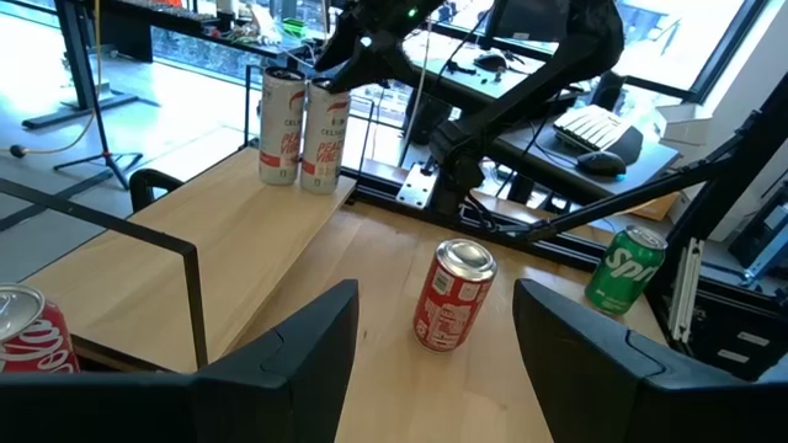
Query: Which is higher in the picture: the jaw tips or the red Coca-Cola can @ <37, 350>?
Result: The jaw tips
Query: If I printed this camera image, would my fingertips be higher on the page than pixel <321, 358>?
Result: Yes
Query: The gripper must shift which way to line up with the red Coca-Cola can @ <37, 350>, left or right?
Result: Left
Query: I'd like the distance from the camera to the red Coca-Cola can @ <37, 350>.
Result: ~24.4 centimetres
